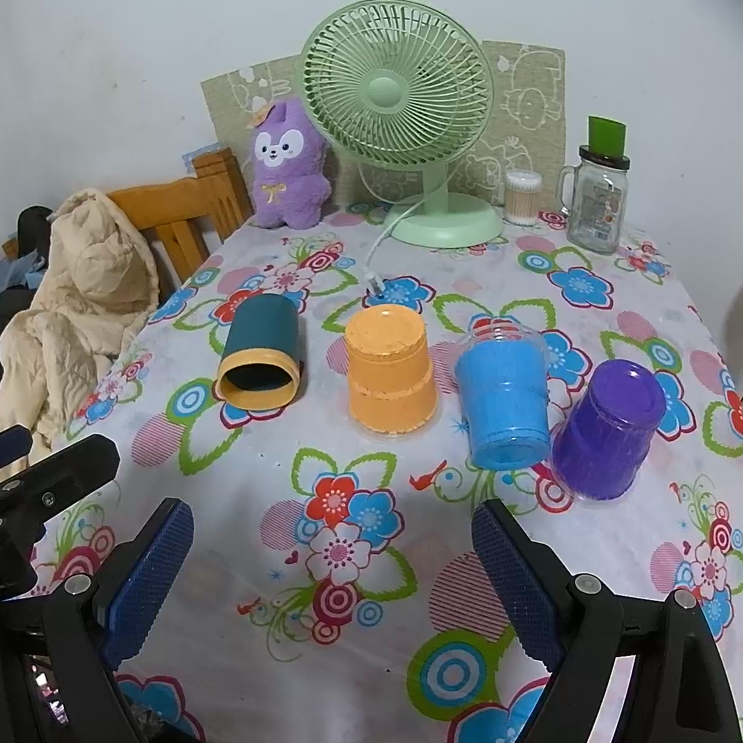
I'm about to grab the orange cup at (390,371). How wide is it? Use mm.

59 millimeters

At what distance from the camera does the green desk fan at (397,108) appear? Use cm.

31.1 centimeters

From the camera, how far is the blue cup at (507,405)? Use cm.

22.2 centimeters

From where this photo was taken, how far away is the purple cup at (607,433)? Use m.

0.178 meters

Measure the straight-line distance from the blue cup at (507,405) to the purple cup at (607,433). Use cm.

6.7 centimeters

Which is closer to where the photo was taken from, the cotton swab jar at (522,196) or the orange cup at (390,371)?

The orange cup

